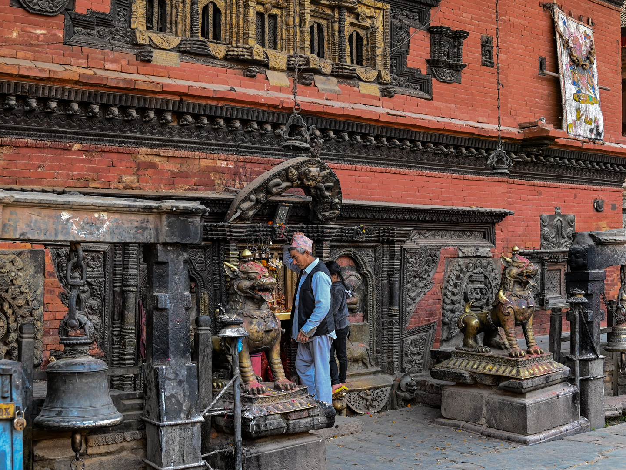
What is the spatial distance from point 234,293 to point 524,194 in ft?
24.6

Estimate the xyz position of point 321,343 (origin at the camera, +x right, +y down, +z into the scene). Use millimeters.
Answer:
(91, 1154, 7453)

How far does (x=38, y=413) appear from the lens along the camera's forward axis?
4.84 metres

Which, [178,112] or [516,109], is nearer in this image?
[178,112]

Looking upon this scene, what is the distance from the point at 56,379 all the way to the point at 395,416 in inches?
206

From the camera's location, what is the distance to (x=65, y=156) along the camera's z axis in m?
7.34

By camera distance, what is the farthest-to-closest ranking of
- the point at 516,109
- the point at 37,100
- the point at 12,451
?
the point at 516,109
the point at 37,100
the point at 12,451

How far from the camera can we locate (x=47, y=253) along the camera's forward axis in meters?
7.13

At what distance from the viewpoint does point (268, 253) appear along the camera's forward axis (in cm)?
731

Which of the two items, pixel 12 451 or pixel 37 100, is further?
pixel 37 100

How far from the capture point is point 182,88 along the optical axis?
25.5ft

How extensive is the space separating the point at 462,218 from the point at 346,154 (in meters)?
2.33

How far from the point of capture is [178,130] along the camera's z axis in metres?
8.05

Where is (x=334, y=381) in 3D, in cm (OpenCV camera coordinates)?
(26, 174, 831)

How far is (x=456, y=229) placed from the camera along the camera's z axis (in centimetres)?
1079

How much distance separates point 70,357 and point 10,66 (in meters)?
3.46

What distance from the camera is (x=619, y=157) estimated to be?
13.6 meters

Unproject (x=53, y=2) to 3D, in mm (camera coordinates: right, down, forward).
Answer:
(-2746, -2453, 7442)

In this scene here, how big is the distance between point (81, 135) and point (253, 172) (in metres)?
2.14

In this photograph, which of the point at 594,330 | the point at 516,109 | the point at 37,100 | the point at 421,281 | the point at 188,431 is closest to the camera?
the point at 188,431

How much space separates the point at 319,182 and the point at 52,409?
4478mm

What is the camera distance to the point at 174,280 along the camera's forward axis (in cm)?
496

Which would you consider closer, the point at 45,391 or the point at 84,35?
the point at 45,391
